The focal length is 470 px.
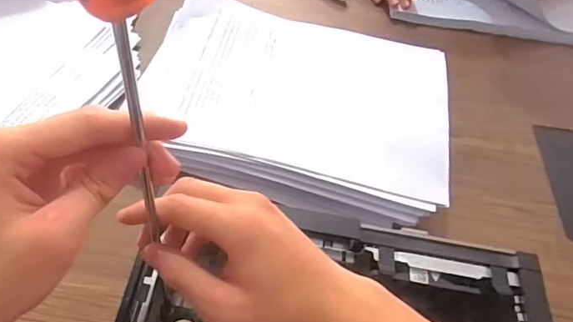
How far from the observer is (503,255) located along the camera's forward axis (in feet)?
1.26

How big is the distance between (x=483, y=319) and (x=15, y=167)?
37.0cm

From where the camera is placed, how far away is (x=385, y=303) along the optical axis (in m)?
0.29

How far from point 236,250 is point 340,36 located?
39.6 cm

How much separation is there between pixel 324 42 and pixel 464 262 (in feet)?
1.03

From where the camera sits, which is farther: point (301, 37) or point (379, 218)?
point (301, 37)

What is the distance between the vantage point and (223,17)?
0.54m

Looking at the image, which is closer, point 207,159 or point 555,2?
point 207,159

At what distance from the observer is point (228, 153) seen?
0.46 meters

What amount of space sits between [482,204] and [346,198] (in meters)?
0.14

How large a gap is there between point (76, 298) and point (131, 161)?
0.798 feet

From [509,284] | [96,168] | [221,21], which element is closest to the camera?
[96,168]

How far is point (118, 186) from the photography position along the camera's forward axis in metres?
0.22

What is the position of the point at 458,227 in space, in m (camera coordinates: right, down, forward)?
(0.166, 0.063, 0.493)

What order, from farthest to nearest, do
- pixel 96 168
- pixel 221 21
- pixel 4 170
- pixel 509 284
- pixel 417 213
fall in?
pixel 221 21 > pixel 417 213 > pixel 509 284 > pixel 96 168 > pixel 4 170

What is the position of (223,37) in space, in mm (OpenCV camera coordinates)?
(-74, -144, 539)

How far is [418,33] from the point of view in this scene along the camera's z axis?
67.0cm

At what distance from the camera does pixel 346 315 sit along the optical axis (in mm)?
275

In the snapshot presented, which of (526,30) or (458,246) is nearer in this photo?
(458,246)

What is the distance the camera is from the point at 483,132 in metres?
0.58

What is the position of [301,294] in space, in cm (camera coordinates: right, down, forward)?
(0.7, 7.3, 27.0)

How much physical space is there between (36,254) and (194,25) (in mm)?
403

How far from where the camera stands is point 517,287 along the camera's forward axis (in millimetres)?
369
